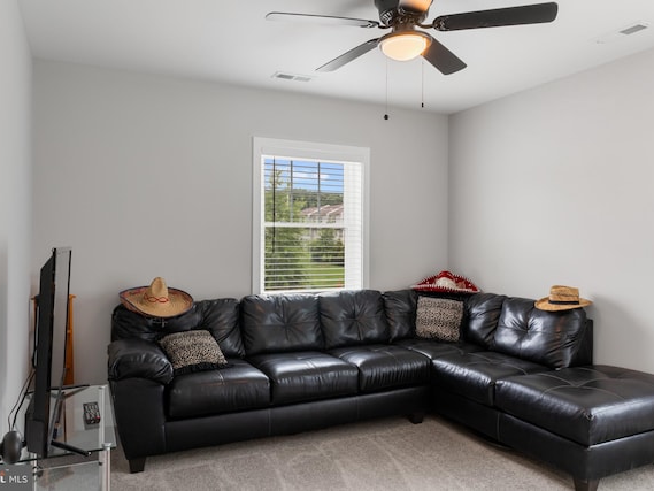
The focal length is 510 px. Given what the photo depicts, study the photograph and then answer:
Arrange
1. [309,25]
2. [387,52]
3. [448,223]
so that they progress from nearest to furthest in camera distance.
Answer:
[387,52] < [309,25] < [448,223]

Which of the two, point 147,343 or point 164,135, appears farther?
point 164,135

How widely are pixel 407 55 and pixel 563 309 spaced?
225 centimetres

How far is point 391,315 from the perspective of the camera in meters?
4.60

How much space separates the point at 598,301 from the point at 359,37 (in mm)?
2595

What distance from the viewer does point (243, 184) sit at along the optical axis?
4397mm

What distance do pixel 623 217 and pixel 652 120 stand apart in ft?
2.24

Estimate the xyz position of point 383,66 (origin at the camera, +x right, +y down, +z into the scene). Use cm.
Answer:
(43, -136, 384)

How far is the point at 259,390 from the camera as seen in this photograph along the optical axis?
3299mm

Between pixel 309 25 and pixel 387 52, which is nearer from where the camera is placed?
pixel 387 52

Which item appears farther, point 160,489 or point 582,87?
point 582,87

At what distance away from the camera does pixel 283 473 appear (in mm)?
3032

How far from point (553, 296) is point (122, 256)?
331 cm

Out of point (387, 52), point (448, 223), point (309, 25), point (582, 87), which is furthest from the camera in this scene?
point (448, 223)

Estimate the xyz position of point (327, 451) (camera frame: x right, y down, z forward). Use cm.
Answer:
(0, 136, 335)

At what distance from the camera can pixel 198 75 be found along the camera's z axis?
4054 mm

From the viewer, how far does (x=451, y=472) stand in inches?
121

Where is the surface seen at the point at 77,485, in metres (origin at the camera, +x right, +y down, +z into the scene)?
(-1.02, 0.98, 2.06)

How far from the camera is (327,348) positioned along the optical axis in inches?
167

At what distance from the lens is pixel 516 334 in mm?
3988

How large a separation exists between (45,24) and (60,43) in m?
0.29

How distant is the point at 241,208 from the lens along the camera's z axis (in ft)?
14.4

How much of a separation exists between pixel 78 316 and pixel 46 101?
1622mm
